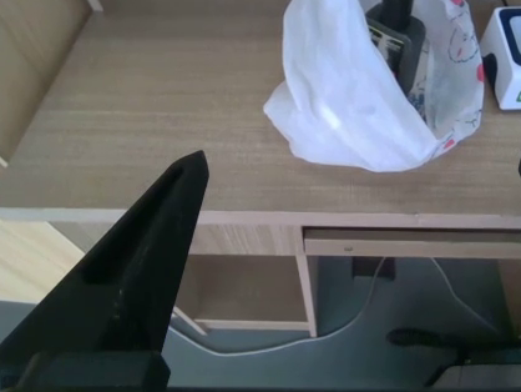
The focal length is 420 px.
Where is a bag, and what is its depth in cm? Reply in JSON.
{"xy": [344, 116], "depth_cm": 39.6}
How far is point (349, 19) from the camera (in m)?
0.388
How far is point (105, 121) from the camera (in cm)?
47.8
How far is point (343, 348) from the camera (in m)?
1.021
